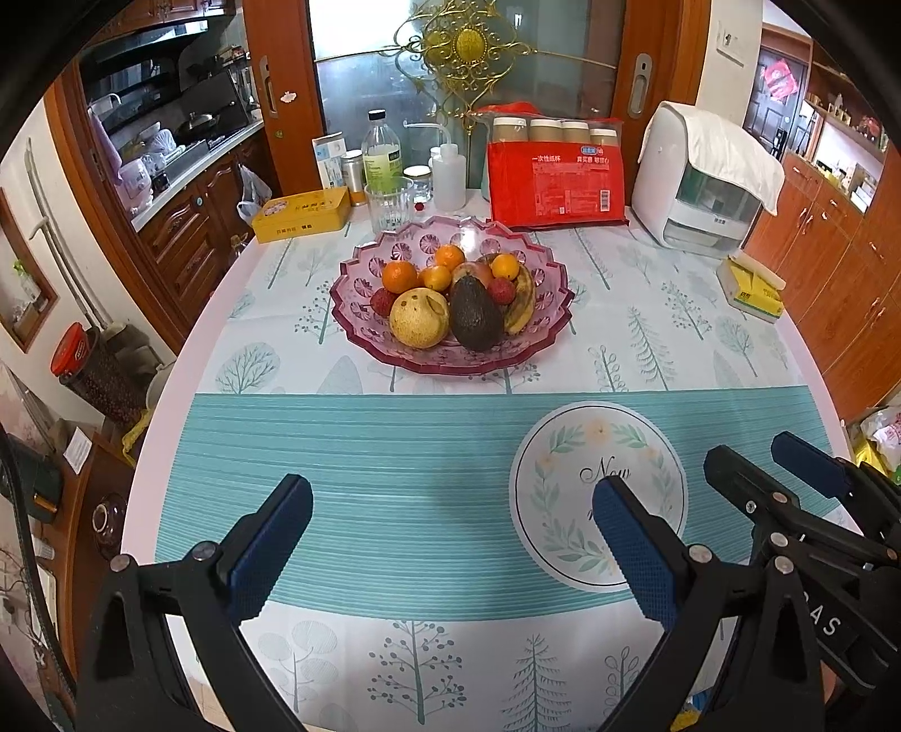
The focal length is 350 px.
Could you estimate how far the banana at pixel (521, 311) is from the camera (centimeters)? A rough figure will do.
It's 38 centimeters away.

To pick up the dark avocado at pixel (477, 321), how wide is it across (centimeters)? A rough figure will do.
That'd be about 5 centimeters.

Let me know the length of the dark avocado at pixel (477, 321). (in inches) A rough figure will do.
Maybe 3 inches.

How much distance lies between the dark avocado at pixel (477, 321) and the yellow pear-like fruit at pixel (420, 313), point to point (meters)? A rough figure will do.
My estimate is 0.06 meters.

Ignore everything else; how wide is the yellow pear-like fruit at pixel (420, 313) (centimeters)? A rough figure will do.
About 7 centimeters, judging by the image.

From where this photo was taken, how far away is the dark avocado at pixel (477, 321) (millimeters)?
Roughly 353 millimeters from the viewpoint.

